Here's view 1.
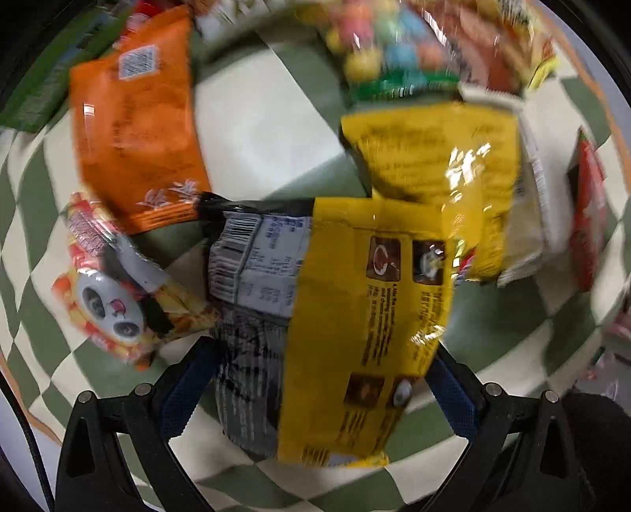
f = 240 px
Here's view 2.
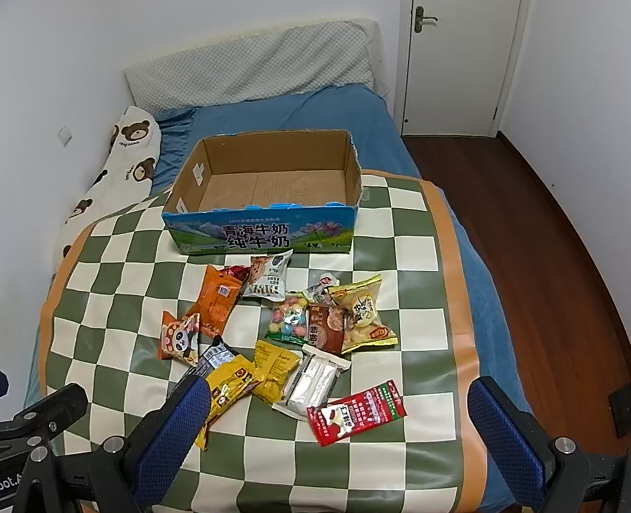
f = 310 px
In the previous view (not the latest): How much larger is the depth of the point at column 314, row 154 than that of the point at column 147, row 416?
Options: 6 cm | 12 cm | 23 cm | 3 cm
6 cm

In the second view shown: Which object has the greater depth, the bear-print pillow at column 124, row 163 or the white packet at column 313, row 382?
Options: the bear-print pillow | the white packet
the bear-print pillow

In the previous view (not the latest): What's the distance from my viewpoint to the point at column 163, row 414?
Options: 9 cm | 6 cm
6 cm

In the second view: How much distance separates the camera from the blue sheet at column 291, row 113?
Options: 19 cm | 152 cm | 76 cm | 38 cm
152 cm

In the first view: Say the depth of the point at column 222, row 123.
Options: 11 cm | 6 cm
11 cm

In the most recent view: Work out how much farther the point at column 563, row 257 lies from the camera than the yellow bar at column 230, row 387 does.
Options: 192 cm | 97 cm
97 cm

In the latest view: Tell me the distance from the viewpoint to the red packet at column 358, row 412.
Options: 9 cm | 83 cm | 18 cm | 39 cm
39 cm

